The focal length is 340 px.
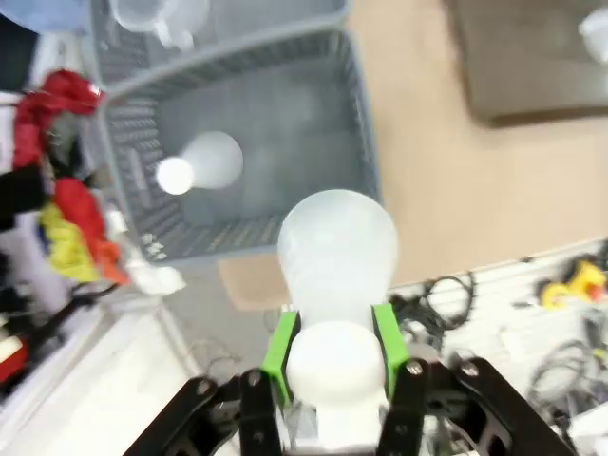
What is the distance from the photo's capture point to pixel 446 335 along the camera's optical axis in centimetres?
70.8

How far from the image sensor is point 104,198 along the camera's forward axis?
4.582ft

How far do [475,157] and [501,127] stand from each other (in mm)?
62

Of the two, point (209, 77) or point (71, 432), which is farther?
point (71, 432)

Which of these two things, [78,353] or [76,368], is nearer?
[76,368]

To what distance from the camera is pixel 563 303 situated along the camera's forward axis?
603 mm

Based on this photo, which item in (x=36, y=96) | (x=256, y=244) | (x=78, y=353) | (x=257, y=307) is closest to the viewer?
(x=256, y=244)

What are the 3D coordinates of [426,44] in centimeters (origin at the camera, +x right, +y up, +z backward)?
(16.2, 25.6, -39.9)

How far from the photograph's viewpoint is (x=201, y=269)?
1574 mm

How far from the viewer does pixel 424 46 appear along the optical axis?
40.0 cm

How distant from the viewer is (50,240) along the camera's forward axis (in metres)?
1.317

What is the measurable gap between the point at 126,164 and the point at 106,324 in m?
1.674

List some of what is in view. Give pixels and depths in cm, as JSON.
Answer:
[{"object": "flask", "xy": [337, 249], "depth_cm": 17.8}]

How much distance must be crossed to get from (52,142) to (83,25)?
0.548 m

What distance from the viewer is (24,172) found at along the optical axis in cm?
106.1

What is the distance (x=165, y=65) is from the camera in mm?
325

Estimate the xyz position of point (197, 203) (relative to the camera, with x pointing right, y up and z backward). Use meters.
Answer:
(-0.166, 0.045, -0.508)

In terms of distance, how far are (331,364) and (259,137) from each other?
397mm
